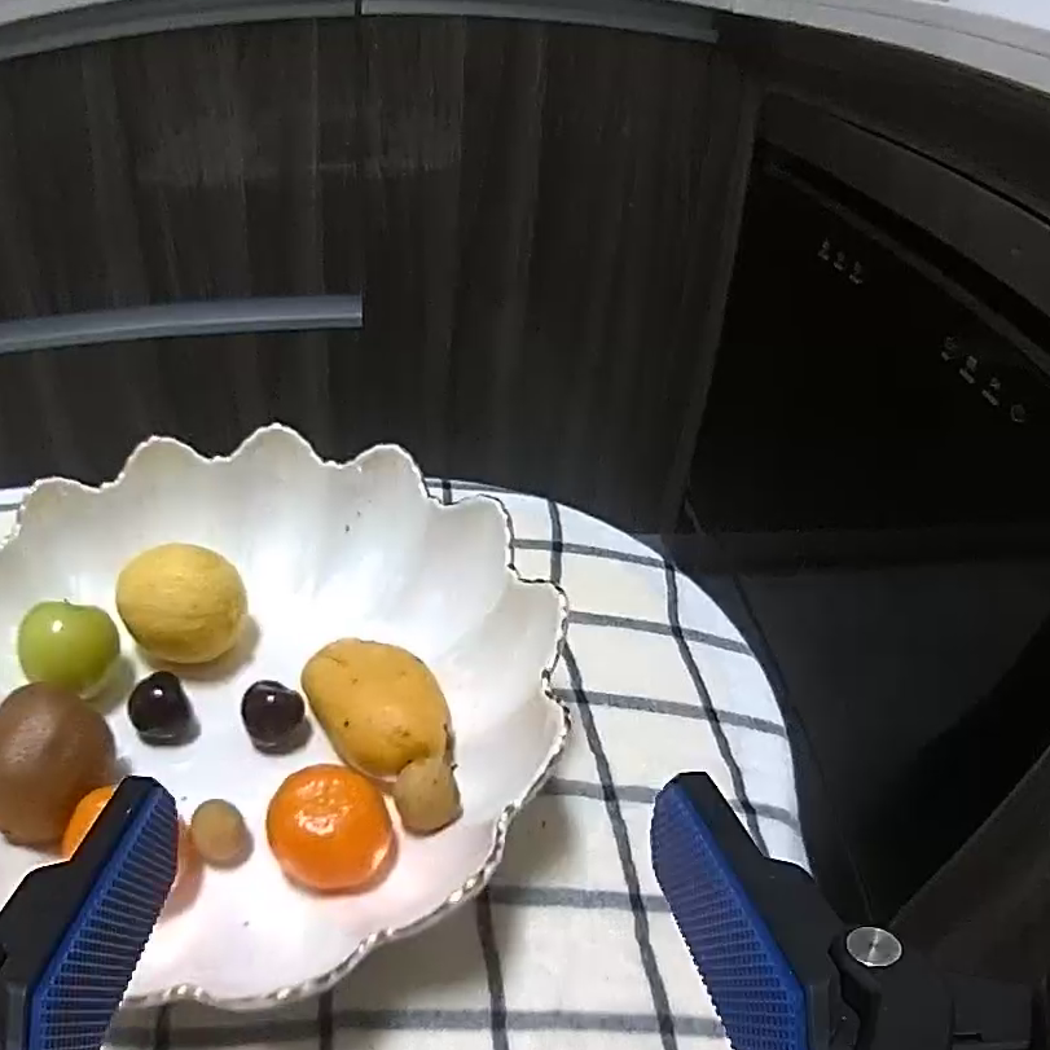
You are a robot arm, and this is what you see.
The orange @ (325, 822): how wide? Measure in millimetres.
around 44 millimetres
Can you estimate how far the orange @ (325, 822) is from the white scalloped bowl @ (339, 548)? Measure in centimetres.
around 16.5 centimetres
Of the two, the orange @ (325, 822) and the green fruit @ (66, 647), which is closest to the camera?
the orange
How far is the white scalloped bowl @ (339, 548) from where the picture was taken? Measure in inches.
around 15.8 inches
